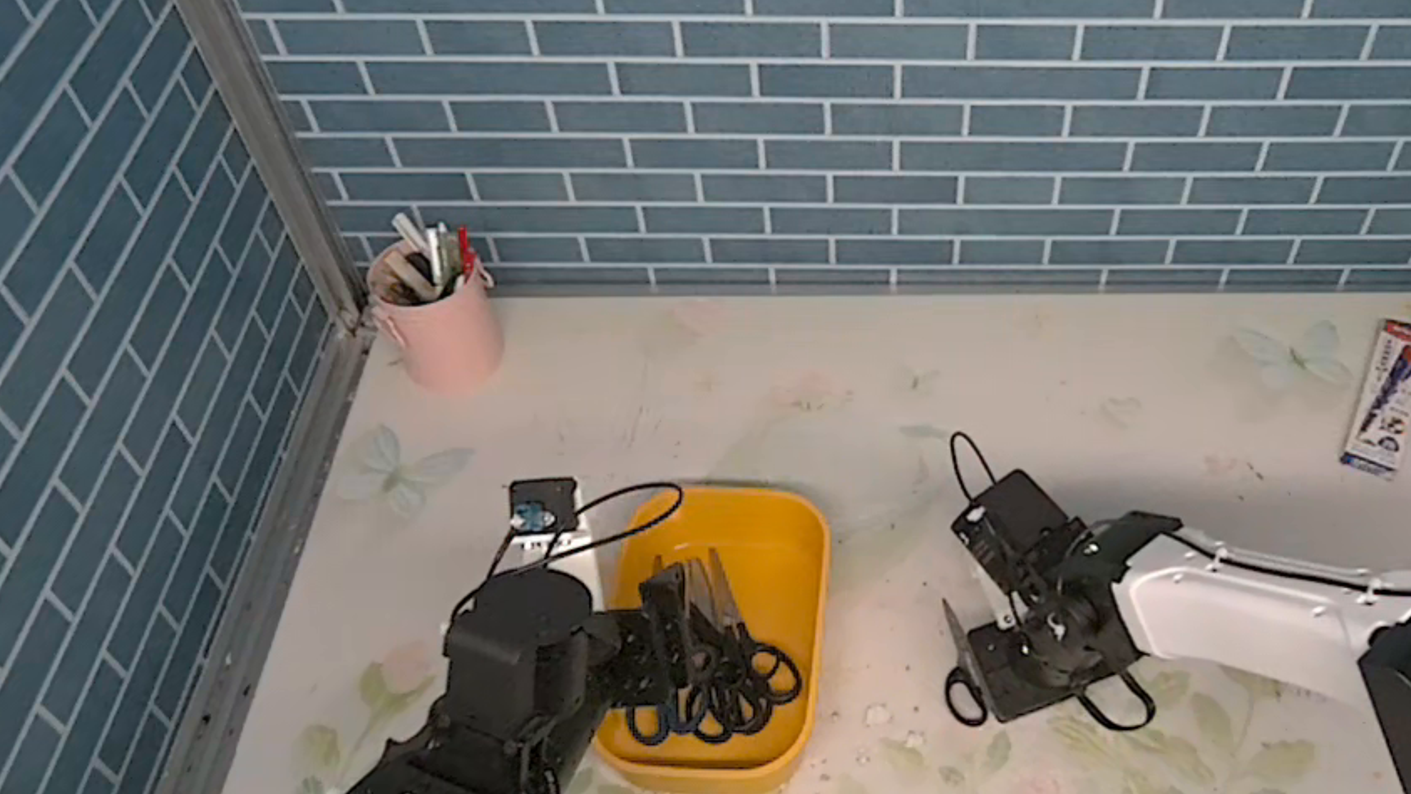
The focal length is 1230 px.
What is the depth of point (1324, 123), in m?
1.121
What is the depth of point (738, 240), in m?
1.225
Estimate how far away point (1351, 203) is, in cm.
118.5
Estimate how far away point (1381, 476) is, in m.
1.099
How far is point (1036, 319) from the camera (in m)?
1.226
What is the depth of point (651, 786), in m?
0.907
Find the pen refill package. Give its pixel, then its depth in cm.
(1376, 439), 110.5 cm
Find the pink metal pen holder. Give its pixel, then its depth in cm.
(459, 342), 110.2 cm
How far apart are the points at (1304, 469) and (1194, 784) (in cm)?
32.7
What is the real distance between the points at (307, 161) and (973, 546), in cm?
75.1
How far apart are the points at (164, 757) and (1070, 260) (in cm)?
90.8
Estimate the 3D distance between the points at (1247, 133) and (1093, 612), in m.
0.592
